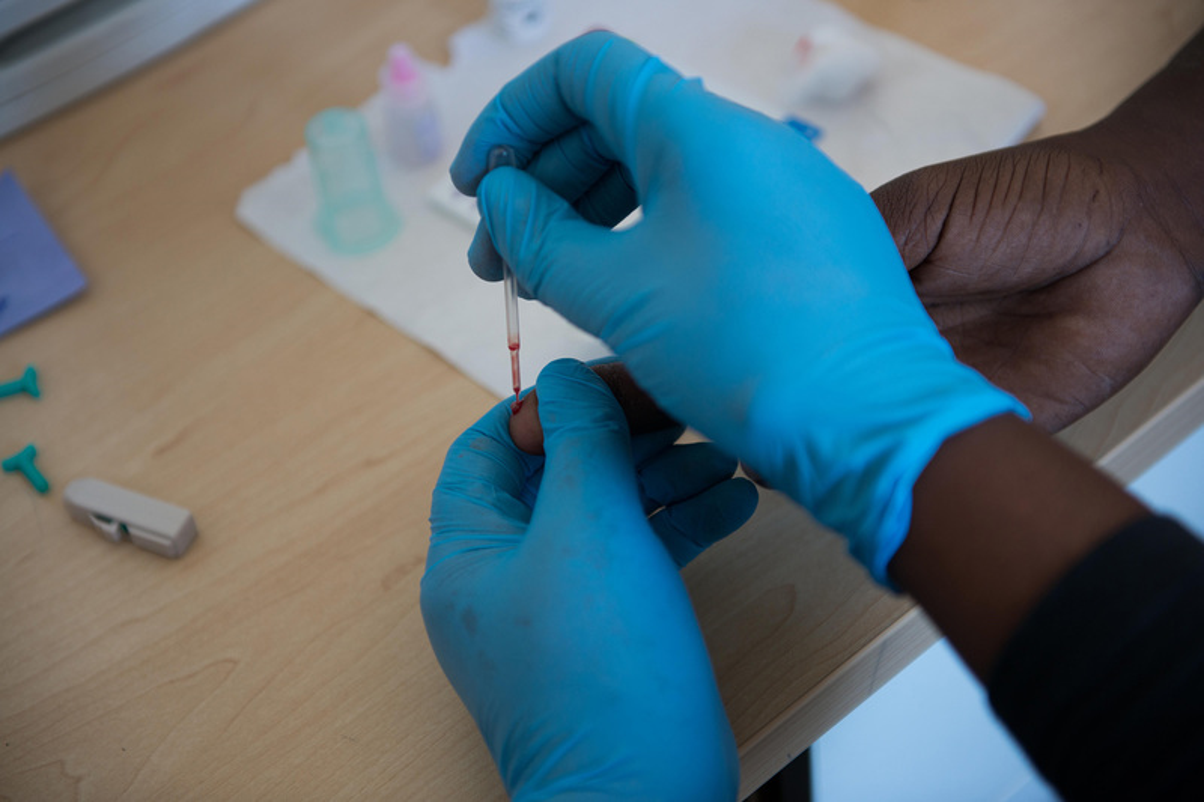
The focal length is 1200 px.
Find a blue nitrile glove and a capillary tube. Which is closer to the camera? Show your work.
Blue nitrile glove: at (727, 280), depth ≈ 34.8 cm
Capillary tube: at (509, 289), depth ≈ 42.4 cm
Compare the depths: 34.8 < 42.4
Closer to the camera: blue nitrile glove
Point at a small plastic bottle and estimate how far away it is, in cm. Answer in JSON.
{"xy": [408, 112], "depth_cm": 55.6}
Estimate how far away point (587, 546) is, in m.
0.360
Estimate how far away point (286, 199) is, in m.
0.556
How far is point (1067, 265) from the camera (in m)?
0.454
